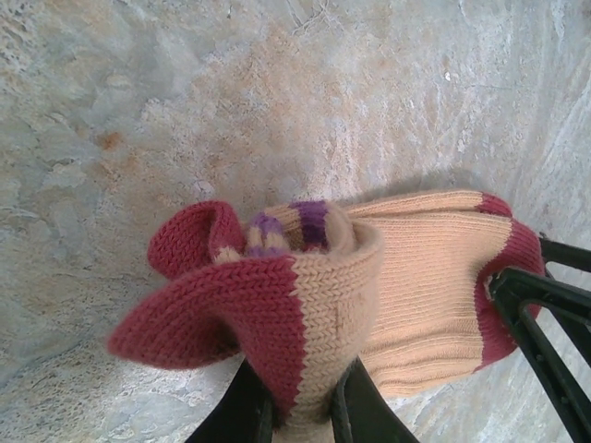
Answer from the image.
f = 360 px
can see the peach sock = Yes
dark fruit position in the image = Not in frame
